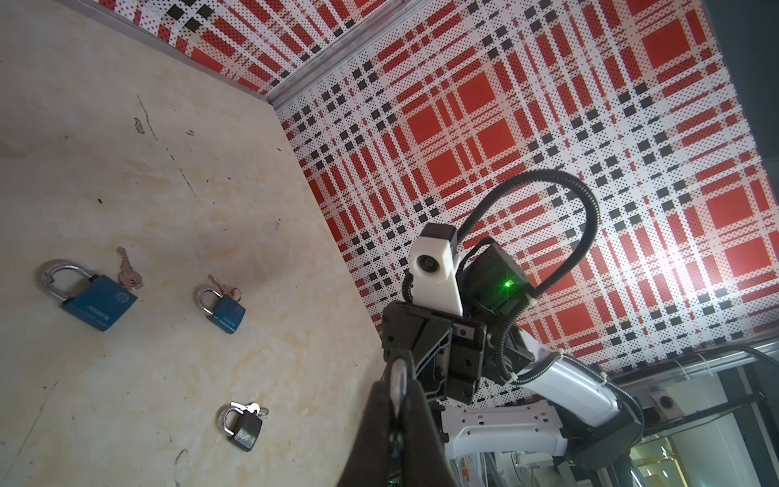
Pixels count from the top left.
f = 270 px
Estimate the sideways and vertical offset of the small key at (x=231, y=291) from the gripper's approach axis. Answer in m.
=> 0.226 to the left and 0.143 down
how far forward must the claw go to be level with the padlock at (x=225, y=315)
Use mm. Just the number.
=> 214
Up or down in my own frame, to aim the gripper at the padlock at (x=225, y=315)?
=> down
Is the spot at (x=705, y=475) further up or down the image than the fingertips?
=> down
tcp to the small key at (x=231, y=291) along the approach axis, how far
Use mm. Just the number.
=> 255
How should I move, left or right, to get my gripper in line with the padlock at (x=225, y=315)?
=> left
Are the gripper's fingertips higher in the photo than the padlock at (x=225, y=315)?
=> no
